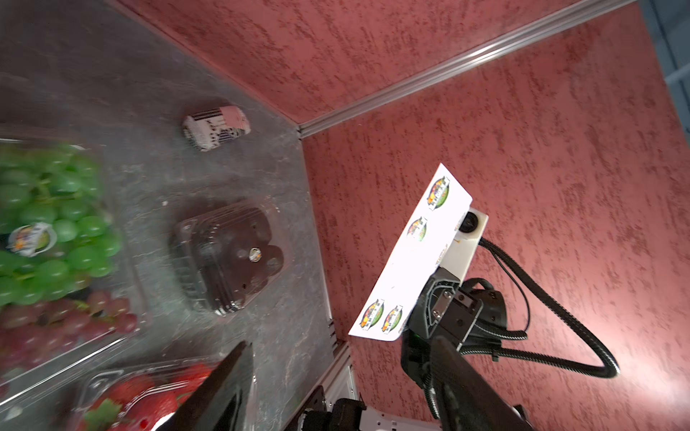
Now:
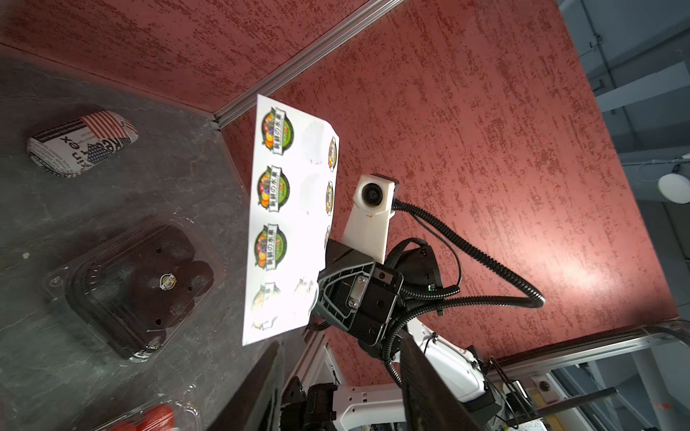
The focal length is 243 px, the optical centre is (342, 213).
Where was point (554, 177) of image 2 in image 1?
[639, 257]
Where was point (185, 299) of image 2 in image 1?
[263, 274]
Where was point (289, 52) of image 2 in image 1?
[379, 85]
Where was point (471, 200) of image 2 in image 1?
[535, 260]
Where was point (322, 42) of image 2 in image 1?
[410, 82]
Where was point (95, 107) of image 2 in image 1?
[226, 102]
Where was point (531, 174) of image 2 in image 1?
[610, 248]
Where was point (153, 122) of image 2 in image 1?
[259, 122]
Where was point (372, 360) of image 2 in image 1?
[393, 398]
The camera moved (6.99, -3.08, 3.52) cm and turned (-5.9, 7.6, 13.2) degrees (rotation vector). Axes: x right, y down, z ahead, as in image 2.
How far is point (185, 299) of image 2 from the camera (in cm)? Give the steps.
Same point in image 1: (263, 274)
Lens distortion: small
Without the rotation = (263, 274) rotated by (5.9, -7.6, -13.2) degrees = (242, 271)
Disparity in x = 242 - 185 = 57 px
Pixels from centre = 242 - 342 = -100 px
Depth = (focal length · move right - pixels from centre · move ahead) / disparity = (243 · 6.99 - (-100) · 3.52) / 57 = (1698.57 - (-352)) / 57 = 2050.57 / 57 = 36.0 cm
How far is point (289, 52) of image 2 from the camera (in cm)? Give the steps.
Same point in image 1: (379, 85)
Lens distortion: small, but non-square pixels can throw off triangulation
Depth ≈ 68.3 cm
